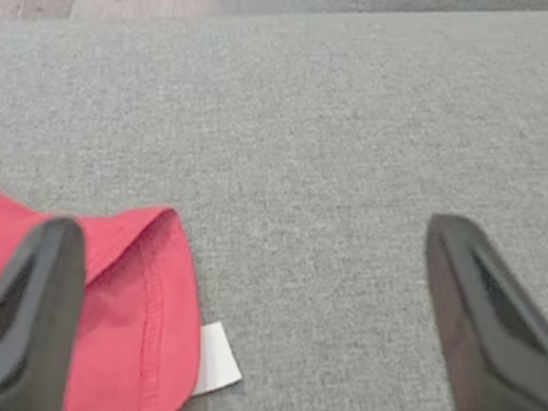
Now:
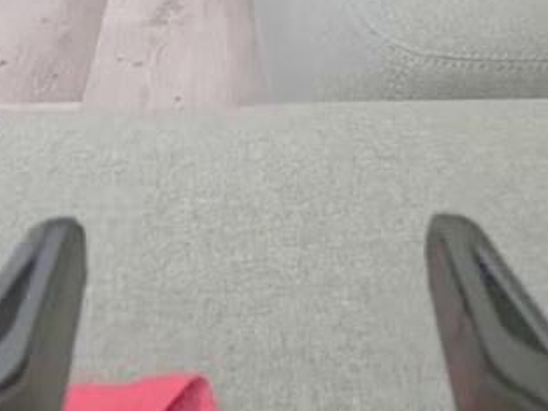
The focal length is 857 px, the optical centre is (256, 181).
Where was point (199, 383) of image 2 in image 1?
[169, 214]
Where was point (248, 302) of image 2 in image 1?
[212, 161]
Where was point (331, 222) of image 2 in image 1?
[285, 102]
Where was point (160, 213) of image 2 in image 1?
[139, 96]
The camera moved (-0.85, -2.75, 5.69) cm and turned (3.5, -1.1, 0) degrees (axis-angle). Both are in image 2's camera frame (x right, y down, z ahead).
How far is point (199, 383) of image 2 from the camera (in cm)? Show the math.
Same point in image 1: (169, 214)
Lens distortion: small
Corrected for the turn = (169, 214) rotated by (-3.5, 1.1, 0) degrees = (185, 267)
Shift in y = 267 - 383 = -116 px
Pixels from centre = 267 - 181 = 86 px
Depth = (focal length * move down - pixels from centre * move ahead) / shift = (857 * (-2.75) - 86 * 5.69) / (-116) = (-2356.75 - 489.34) / (-116) = -2846.09 / (-116) = 24.5 cm
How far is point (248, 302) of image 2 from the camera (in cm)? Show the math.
Same point in image 1: (212, 161)
Lens distortion: small
Corrected for the turn = (212, 161) rotated by (-3.5, 1.1, 0) degrees = (228, 213)
Shift in y = 213 - 302 = -89 px
Pixels from centre = 213 - 181 = 32 px
Depth = (focal length * move down - pixels from centre * move ahead) / shift = (857 * (-2.75) - 32 * 5.69) / (-89) = (-2356.75 - 182.08) / (-89) = -2538.83 / (-89) = 28.5 cm
